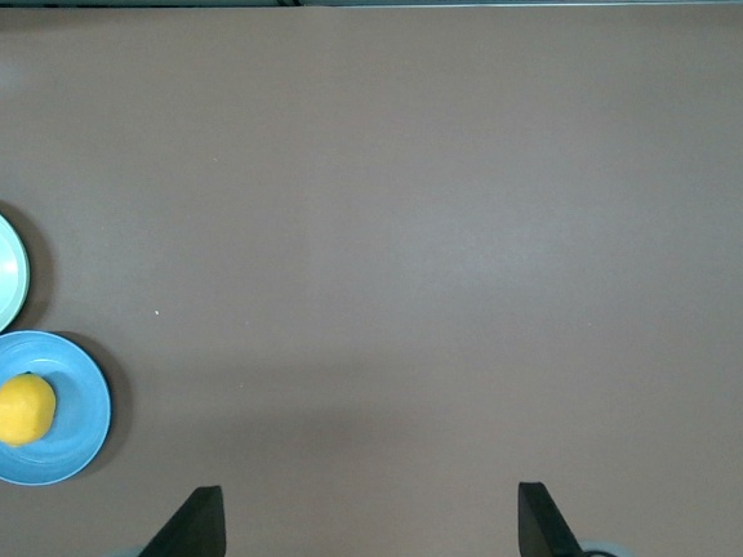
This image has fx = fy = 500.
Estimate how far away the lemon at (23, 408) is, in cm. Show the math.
True size ≈ 8.7 cm
Opposite edges: (6, 444), (40, 376)
Size in pixels = √((40 − 6)² + (444 − 376)²) = 76 px
Distance = focal length × true size / size in pixels = 500 × 8.7 / 76 = 57.2 cm
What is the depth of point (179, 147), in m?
0.634
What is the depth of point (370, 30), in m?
0.625
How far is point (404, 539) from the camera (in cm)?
66.0
